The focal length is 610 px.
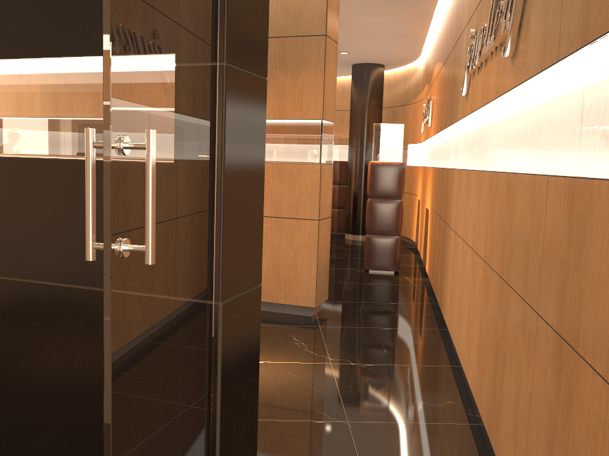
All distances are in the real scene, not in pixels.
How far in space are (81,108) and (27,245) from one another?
629 millimetres

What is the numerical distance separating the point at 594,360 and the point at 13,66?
2367 millimetres

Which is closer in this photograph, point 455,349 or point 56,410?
point 56,410

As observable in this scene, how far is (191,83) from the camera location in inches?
74.2

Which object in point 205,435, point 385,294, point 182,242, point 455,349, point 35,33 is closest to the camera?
point 182,242

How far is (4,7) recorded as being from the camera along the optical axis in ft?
8.02

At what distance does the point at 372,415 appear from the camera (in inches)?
141

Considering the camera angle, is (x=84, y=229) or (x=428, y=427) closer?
(x=84, y=229)

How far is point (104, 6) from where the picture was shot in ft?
4.33

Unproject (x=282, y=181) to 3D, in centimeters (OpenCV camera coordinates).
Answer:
(-21, -43, 571)

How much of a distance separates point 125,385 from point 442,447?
87.1 inches

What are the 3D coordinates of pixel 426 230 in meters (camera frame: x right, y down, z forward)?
(1.65, 0.03, 8.33)

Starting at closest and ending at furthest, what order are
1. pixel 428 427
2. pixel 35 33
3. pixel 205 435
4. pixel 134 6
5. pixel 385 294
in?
pixel 134 6 → pixel 205 435 → pixel 35 33 → pixel 428 427 → pixel 385 294

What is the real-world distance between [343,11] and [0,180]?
5.81 meters

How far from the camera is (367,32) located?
8.64m

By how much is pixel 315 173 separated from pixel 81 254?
3.37 metres

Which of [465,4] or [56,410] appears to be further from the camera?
[465,4]

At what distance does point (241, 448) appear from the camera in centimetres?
254

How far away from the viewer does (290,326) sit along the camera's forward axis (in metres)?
5.41

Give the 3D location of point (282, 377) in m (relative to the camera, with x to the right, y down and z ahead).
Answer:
(-0.15, 1.02, 4.14)

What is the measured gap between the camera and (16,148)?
8.19 feet

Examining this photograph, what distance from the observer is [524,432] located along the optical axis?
7.86 ft

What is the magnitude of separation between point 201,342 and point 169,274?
451mm
